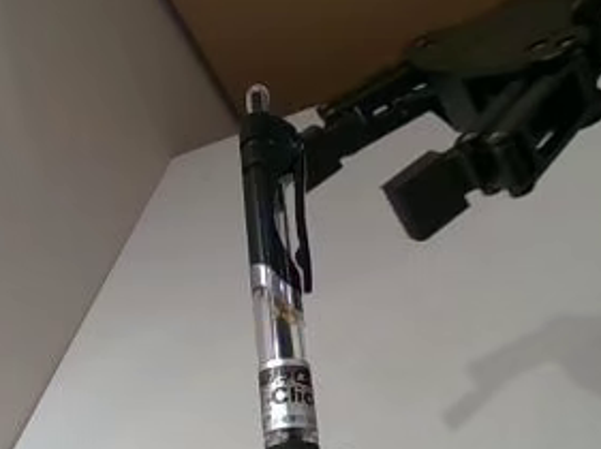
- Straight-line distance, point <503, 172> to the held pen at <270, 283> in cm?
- 8.3 cm
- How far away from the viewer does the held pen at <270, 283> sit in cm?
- 18.5 cm
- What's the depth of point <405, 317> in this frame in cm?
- 53.2 cm
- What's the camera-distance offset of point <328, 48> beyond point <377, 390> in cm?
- 33.6 cm
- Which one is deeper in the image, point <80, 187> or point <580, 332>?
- Point <80, 187>
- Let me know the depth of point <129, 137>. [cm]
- 78.2 cm
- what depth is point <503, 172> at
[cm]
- 23.3 cm
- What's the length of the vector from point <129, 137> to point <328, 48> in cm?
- 21.2 cm
